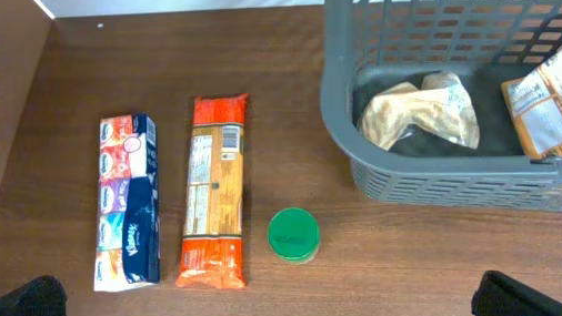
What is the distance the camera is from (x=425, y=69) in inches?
22.32

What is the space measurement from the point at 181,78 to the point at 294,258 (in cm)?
40.1

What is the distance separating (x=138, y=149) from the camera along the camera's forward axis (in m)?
0.558

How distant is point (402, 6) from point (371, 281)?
14.71 inches

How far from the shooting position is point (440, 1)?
0.457 meters

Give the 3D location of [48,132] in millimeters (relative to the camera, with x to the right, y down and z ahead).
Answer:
(-417, -45, 656)

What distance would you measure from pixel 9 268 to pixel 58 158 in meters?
0.191

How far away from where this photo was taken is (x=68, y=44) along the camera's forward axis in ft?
2.385

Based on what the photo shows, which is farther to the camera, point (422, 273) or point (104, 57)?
point (104, 57)

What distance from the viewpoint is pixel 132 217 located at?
51.9 cm

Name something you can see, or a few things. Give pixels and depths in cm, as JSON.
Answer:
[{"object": "blue-and-white tissue pack", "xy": [128, 202], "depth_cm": 52.8}, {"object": "orange packet", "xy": [213, 191], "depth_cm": 54.4}, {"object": "green-lidded jar", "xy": [293, 236], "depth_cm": 45.0}]

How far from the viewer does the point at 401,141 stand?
0.534 meters

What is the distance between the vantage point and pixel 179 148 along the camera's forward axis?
2.006 ft

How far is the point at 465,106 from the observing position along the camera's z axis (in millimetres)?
495

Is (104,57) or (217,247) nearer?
(217,247)

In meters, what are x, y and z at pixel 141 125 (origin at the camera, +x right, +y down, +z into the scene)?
(-0.219, -0.050, 0.574)

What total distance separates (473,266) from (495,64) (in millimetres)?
308

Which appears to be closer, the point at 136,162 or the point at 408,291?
the point at 408,291
